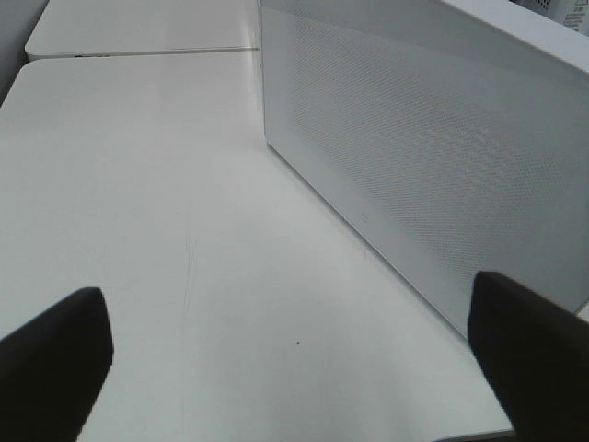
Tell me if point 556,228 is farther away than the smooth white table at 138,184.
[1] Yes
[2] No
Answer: 2
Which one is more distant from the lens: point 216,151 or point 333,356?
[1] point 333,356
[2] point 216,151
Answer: 2
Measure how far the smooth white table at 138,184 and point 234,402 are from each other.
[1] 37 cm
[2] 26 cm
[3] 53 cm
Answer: 2
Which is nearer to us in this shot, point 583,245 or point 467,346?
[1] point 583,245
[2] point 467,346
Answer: 1
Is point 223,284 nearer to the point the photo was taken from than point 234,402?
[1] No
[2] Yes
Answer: 1
